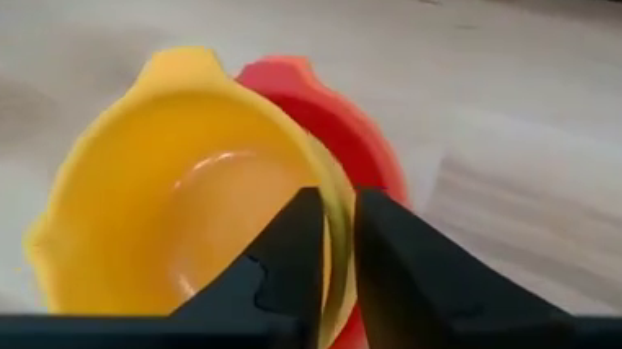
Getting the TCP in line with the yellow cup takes 3 cm to the left and 0 cm up.
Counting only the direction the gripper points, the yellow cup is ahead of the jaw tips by 2 cm.
